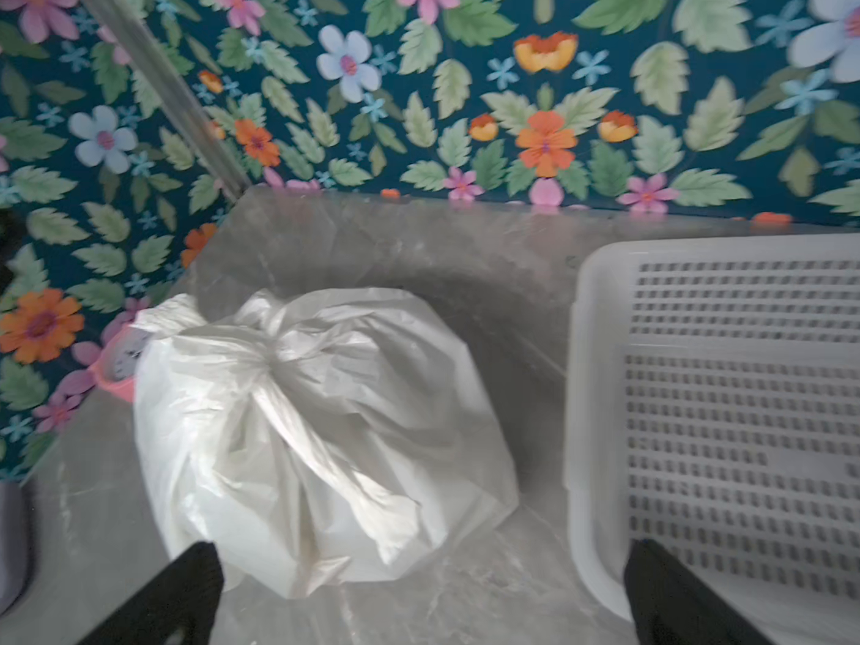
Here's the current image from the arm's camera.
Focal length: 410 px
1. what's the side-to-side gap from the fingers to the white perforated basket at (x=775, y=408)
Roughly 30.1 centimetres right.
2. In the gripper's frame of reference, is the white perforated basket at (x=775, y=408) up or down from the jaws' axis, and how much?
It's 12.3 centimetres down in the gripper's frame.
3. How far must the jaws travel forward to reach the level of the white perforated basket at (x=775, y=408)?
22.1 centimetres ahead.
